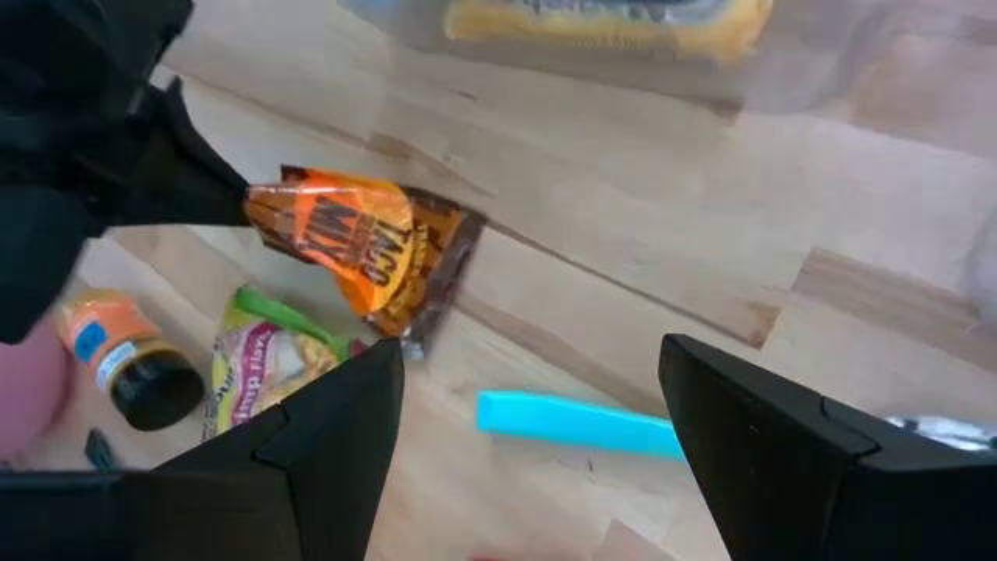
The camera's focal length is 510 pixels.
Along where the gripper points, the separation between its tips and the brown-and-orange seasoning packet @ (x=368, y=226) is 15.0 cm.
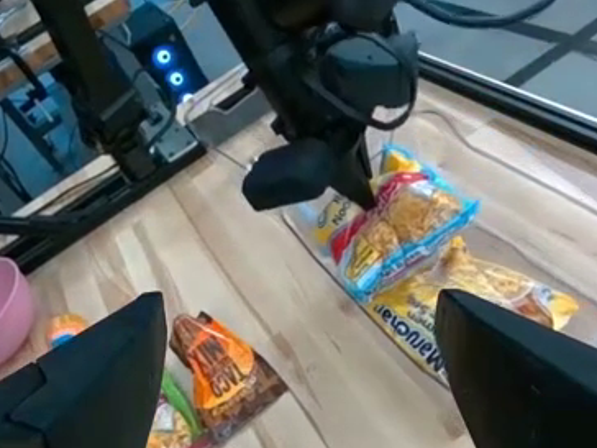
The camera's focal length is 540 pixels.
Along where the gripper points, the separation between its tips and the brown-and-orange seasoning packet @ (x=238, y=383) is 30.4 cm.
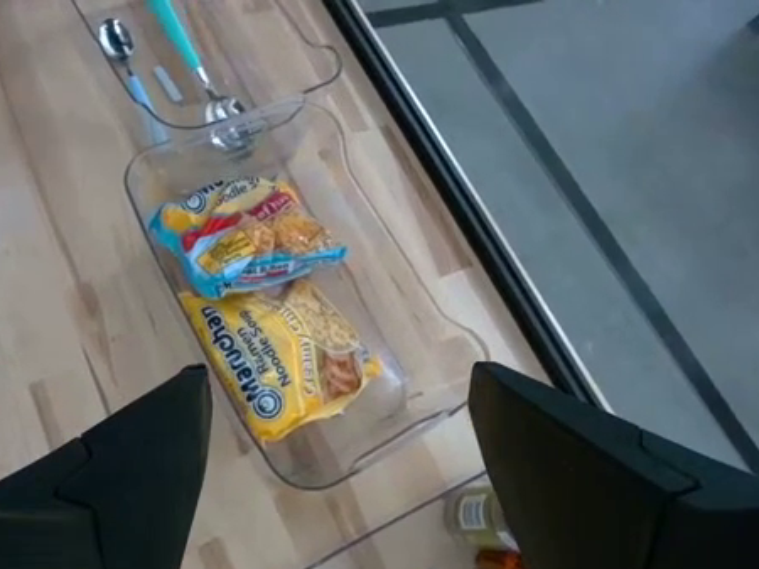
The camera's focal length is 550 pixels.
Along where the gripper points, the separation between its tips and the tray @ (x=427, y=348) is 34.3 cm.
